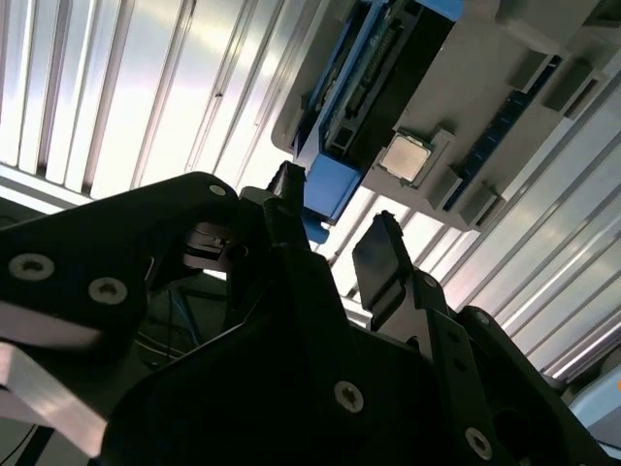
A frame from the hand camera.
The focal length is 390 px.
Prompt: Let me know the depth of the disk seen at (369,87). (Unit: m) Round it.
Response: Roughly 0.16 meters.

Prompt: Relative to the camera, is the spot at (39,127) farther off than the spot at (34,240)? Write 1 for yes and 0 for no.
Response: 1

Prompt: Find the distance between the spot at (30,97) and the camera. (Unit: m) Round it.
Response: 0.31 meters or so.

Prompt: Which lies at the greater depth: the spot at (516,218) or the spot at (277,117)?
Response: The spot at (516,218) is deeper.

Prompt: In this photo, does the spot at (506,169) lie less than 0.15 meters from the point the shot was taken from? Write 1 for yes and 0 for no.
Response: 0

